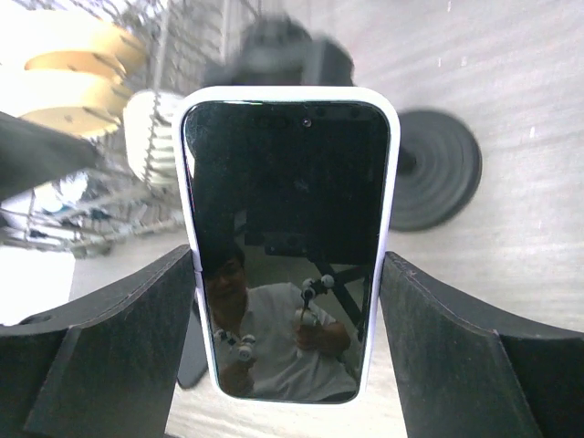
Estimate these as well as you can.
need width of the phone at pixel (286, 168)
I'd estimate 74mm.

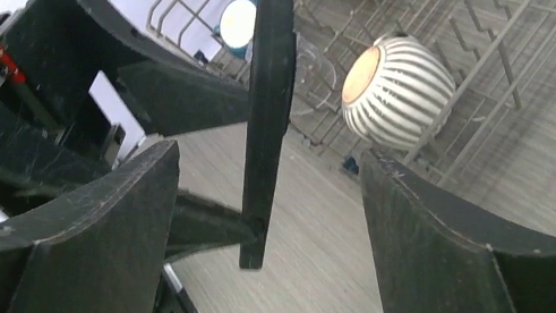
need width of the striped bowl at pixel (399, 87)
I'd estimate 90mm.

